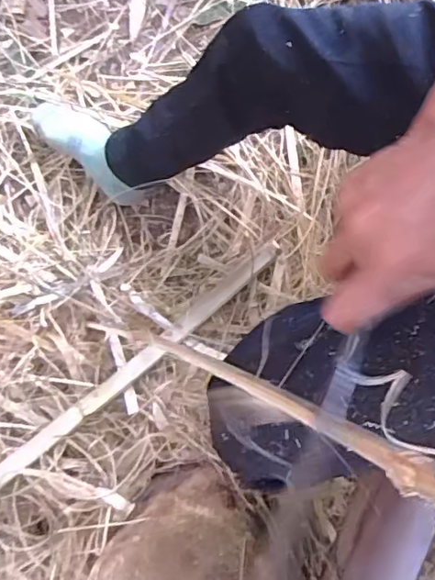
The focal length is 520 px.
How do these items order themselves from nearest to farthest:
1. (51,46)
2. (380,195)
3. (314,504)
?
(380,195)
(314,504)
(51,46)

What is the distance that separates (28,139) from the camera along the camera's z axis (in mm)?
963

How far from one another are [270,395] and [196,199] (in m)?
0.589

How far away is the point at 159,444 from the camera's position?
0.841m

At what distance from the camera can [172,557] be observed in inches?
28.86

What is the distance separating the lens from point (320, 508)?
0.748 meters

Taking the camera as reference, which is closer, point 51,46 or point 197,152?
point 197,152

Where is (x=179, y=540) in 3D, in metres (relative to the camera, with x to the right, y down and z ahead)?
(-0.040, 0.309, 0.735)

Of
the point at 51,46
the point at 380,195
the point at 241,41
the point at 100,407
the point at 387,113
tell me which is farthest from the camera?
the point at 51,46

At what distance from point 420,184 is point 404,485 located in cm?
15.2

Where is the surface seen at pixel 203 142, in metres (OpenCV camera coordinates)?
(-0.018, -0.221, 0.749)

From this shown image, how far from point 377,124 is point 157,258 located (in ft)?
1.672

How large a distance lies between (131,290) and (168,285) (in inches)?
2.51

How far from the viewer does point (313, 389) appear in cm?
39.4

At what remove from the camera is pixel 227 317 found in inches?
34.32

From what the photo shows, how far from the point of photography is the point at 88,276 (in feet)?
2.896

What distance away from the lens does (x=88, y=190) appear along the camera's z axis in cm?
95.4

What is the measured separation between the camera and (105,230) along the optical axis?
932 millimetres

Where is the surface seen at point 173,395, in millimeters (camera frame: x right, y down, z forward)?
(-60, 155, 859)

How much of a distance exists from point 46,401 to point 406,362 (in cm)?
63.8

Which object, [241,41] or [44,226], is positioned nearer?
[241,41]

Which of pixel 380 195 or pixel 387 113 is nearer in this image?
pixel 380 195

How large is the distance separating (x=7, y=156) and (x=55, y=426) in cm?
48.4
